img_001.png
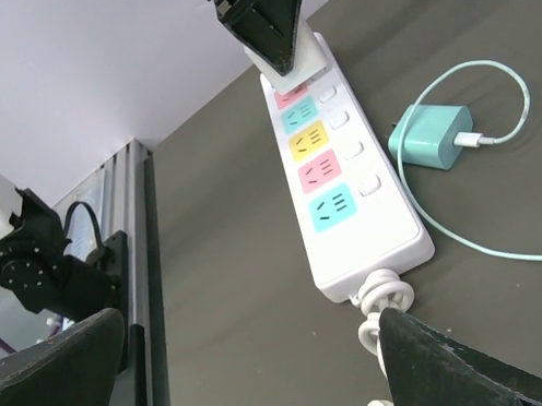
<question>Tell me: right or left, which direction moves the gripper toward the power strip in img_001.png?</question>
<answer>right</answer>
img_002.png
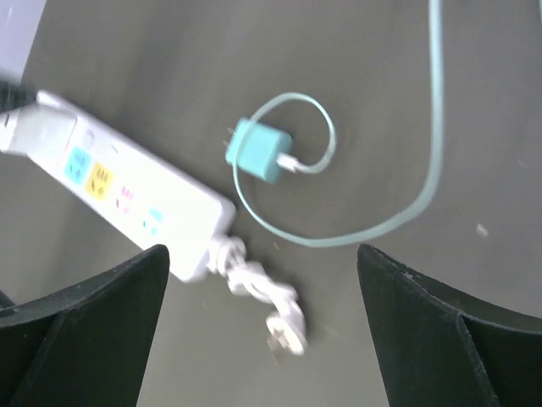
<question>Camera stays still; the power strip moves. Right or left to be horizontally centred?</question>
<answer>right</answer>
